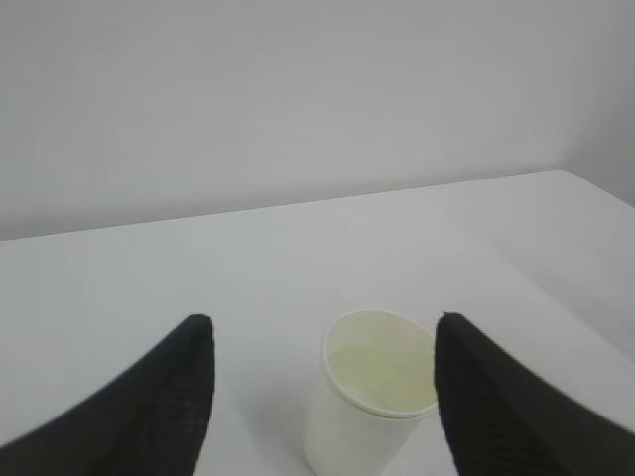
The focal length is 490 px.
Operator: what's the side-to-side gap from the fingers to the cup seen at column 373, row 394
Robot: right by 3.4 cm
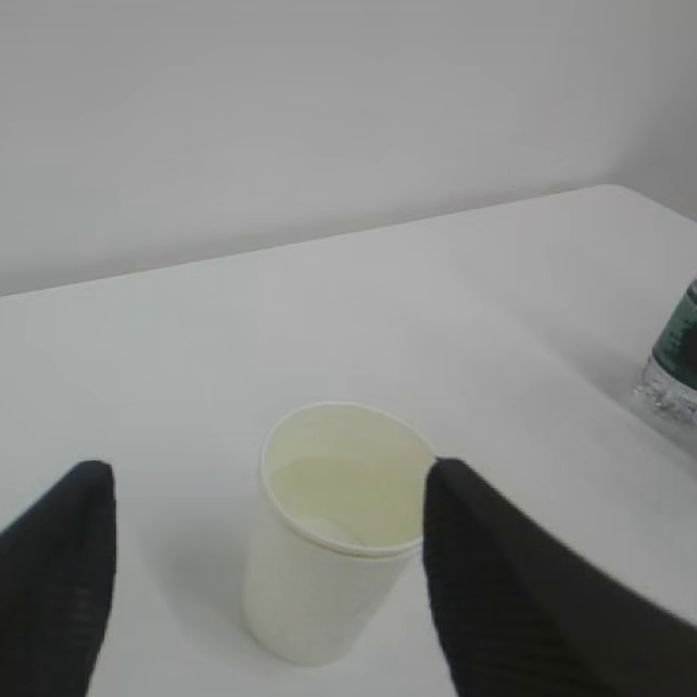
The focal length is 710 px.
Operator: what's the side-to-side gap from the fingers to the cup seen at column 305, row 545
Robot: right by 1.3 cm
